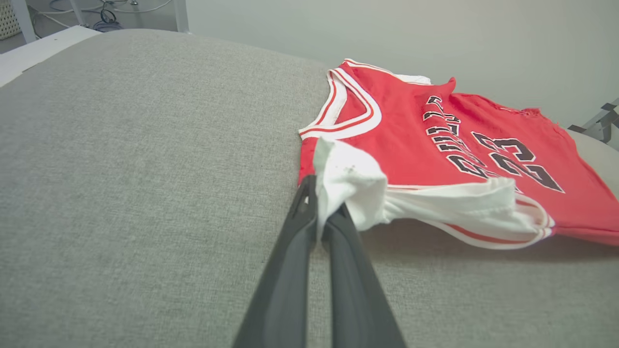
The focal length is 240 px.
As seen in the photo, which lies farther from the camera: the spot at (x=428, y=241) or the spot at (x=122, y=276)? the spot at (x=428, y=241)
Determine whether the spot at (x=79, y=308) is positioned at a distance of less than 20 centimetres from the camera. (Y/N) Y
Could you check if the spot at (x=200, y=274) is closer to the camera than 20 centimetres? (Y/N) Y
Which has the larger depth value, the spot at (x=103, y=241) or the spot at (x=115, y=87)? the spot at (x=115, y=87)
Does the spot at (x=209, y=324) fall at a range of less than 20 centimetres from the camera? (Y/N) Y
